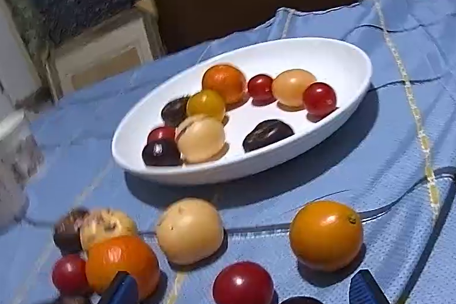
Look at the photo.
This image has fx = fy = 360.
| the orange fruit located at (326, 232) - width (centimeters) | 3.7 |
| the orange fruit located at (326, 232) camera range (centimeters) | 16.9 |
